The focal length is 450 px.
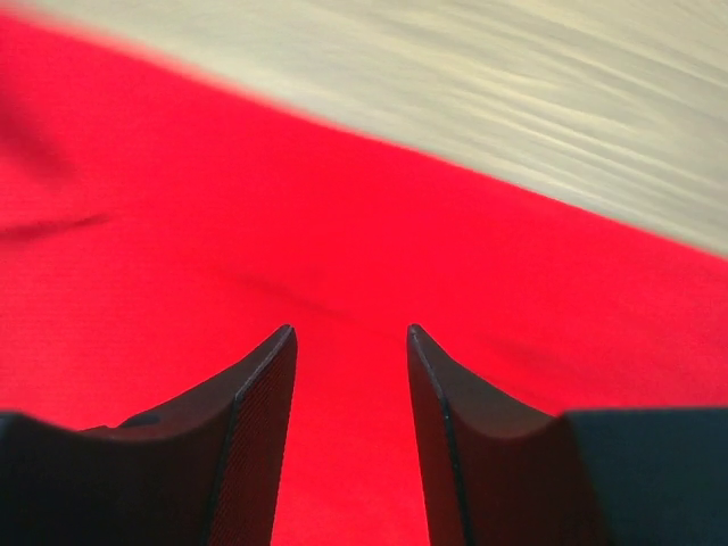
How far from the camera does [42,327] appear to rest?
0.883 feet

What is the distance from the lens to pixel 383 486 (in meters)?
0.256

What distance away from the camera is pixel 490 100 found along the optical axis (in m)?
0.247

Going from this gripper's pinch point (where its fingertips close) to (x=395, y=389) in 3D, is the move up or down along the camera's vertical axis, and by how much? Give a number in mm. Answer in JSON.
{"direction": "down", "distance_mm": 46}

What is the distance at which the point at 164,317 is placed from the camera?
263mm

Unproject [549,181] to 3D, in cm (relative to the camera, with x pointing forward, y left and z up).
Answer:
(24.6, -10.1, 5.2)

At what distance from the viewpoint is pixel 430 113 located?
9.86 inches

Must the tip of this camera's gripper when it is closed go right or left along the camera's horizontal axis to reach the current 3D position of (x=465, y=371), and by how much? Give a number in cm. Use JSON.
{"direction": "right", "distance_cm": 2.9}

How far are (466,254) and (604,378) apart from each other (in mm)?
102

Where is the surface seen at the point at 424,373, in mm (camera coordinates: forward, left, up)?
(101, -13, -22)

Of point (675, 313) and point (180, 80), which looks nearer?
point (675, 313)

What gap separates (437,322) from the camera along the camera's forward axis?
251 mm

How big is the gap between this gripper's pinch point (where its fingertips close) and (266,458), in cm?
5.4

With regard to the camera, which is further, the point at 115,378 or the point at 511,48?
the point at 115,378

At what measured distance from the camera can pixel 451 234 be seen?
24.9cm

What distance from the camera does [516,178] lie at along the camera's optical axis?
24.8cm

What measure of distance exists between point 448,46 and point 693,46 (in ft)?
0.428

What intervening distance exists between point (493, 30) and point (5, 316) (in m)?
0.334

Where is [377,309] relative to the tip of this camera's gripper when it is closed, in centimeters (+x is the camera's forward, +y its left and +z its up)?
(10.5, -1.2, 0.0)

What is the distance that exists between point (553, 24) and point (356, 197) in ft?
0.473

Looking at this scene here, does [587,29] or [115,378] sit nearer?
[587,29]

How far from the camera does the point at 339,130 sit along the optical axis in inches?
9.98

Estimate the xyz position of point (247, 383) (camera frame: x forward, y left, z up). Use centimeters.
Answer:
(9.4, 2.5, -2.3)

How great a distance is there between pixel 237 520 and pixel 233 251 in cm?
19.4

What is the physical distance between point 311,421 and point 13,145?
243 mm
